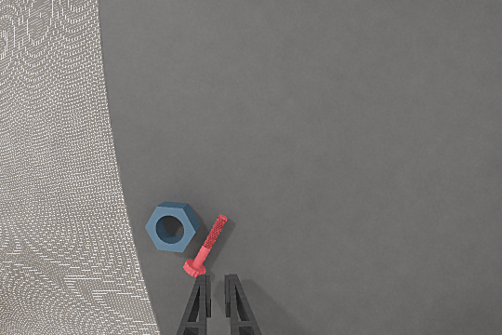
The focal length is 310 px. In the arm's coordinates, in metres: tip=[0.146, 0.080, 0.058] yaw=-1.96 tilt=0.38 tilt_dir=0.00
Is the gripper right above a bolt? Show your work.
Bolt: at (197, 264)
Going straight down, the gripper lands at: (220, 274)
Error right in the picture ≈ -0.009 m
Error up in the picture ≈ 0.007 m
Picture right, in the arm's axes = (cos(yaw), sin(yaw)) = (cos(-1.96), sin(-1.96)) = (-0.379, -0.925)
Picture up, in the arm's axes = (-sin(yaw), cos(yaw)) = (0.925, -0.379)
Move = error right × picture right + error up × picture up = -0.009 × (-0.379, -0.925) + 0.007 × (0.925, -0.379) = (0.010, 0.006) m
Target = tip + move = (0.146, 0.080) + (0.010, 0.006) = (0.156, 0.086) m
Length of the move = √(0.010² + 0.006²) = 0.012 m
Lined up (within 0.02 m)? 0.012 < 0.02, so yes
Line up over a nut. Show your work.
Nut: at (161, 233)
Going straight down, the gripper lands at: (220, 274)
Error right in the picture ≈ -0.025 m
Error up in the picture ≈ 0.021 m
Picture right, in the arm's axes = (cos(yaw), sin(yaw)) = (cos(-1.96), sin(-1.96)) = (-0.379, -0.925)
Picture up, in the arm's axes = (-sin(yaw), cos(yaw)) = (0.925, -0.379)
Move = error right × picture right + error up × picture up = -0.025 × (-0.379, -0.925) + 0.021 × (0.925, -0.379) = (0.029, 0.015) m
Target = tip + move = (0.146, 0.080) + (0.029, 0.015) = (0.175, 0.095) m
Length of the move = √(0.029² + 0.015²) = 0.033 m
Lined up to begin with (within 0.02 m)? 0.033 ≥ 0.02, so no
